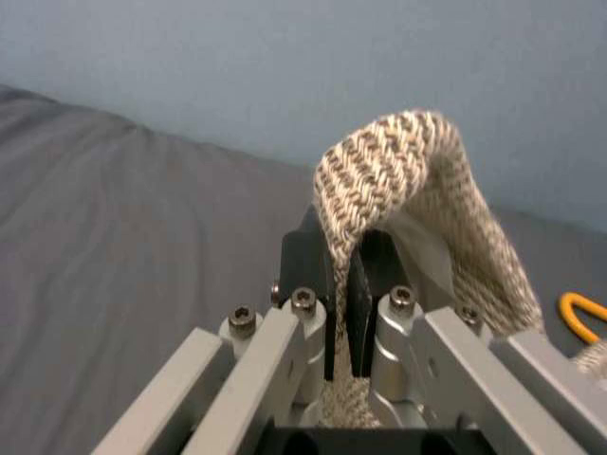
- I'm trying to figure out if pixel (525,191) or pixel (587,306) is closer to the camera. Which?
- Pixel (587,306).
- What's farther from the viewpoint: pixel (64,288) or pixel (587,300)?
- Pixel (587,300).
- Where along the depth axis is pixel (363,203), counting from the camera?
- 113 mm.
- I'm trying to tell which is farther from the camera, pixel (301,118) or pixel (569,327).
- Pixel (301,118).
